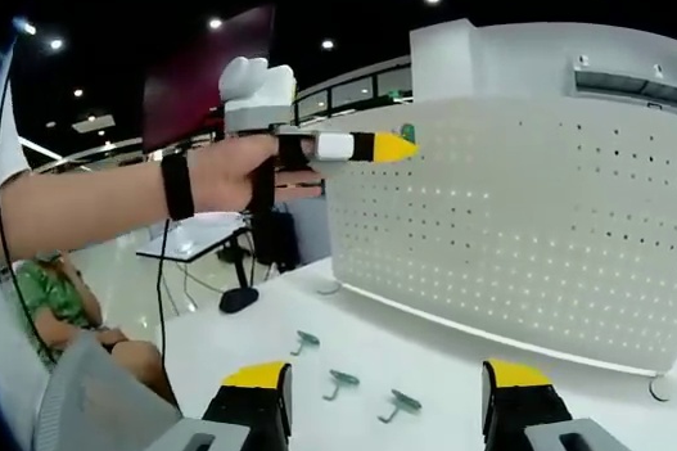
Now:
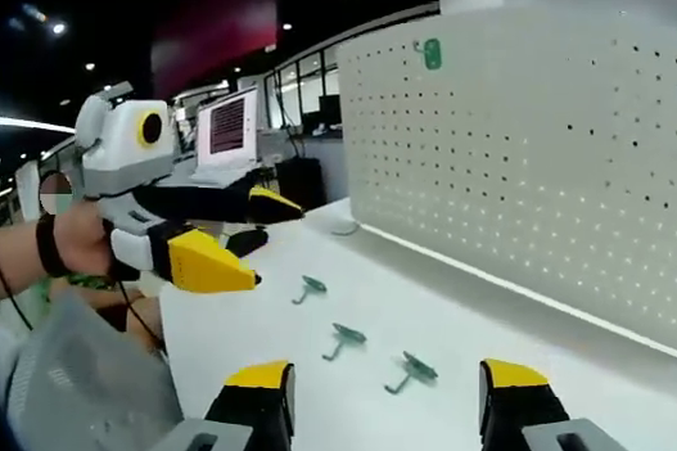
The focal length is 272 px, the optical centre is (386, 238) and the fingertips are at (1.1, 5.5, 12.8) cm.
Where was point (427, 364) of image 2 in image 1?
[413, 398]
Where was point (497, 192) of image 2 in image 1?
[464, 241]
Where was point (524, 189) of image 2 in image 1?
[487, 236]
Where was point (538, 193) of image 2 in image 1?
[500, 243]
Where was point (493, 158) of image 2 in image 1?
[460, 218]
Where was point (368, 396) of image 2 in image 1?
[362, 428]
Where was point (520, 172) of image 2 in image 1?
[484, 223]
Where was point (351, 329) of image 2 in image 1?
[345, 374]
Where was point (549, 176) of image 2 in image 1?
[510, 227]
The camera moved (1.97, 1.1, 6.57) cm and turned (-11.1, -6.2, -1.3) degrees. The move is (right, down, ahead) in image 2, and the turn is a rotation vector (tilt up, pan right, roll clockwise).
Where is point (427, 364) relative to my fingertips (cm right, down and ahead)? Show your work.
Same point in image 1: (413, 398)
Lens distortion: too large to triangulate
Depth by eye: about 26.0 cm
Right of the camera: about 4.3 cm
Down from the camera: about 13.1 cm
From the fingertips = (right, down, depth) - fingertips = (4.3, 13.1, 26.0) - (1.1, 5.5, 12.8) = (3.2, 7.6, 13.2) cm
Is that point where the fingertips would close? no
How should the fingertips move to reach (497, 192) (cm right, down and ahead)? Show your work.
Same point in image 1: (464, 241)
Lens distortion: too large to triangulate
Depth by eye: about 32.1 cm
Right of the camera: about 14.0 cm
Down from the camera: about -5.9 cm
From the fingertips = (right, down, depth) - fingertips = (14.0, -5.9, 32.1) - (1.1, 5.5, 12.8) = (12.9, -11.4, 19.3) cm
Is that point where the fingertips would close? no
